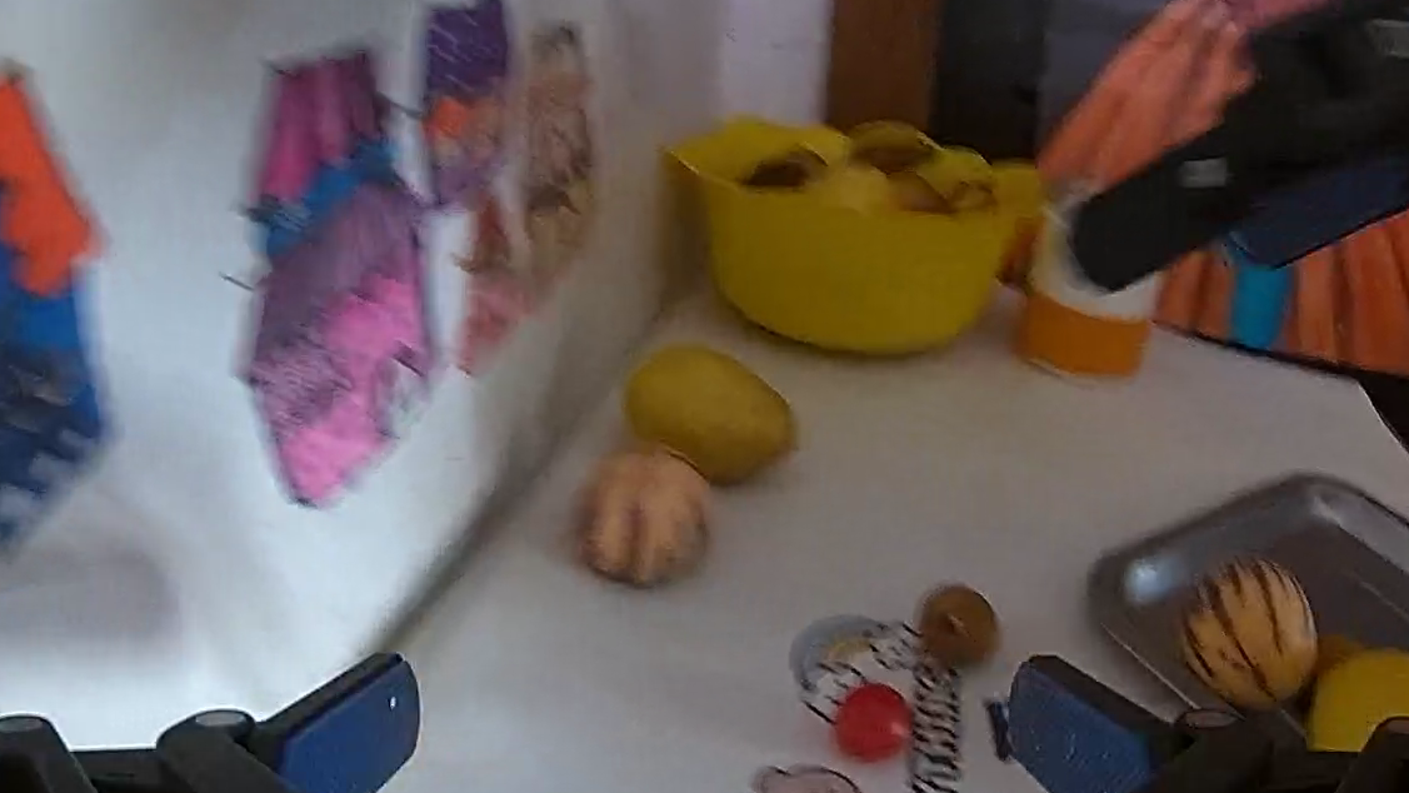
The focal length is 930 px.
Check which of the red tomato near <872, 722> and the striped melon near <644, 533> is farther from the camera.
striped melon
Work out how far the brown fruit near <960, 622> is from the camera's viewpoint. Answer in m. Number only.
0.30
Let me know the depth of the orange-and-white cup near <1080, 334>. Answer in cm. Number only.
51
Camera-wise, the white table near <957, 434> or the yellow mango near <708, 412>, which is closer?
yellow mango
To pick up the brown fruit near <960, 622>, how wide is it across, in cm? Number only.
3
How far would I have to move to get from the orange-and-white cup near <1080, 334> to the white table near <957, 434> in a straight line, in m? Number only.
0.12
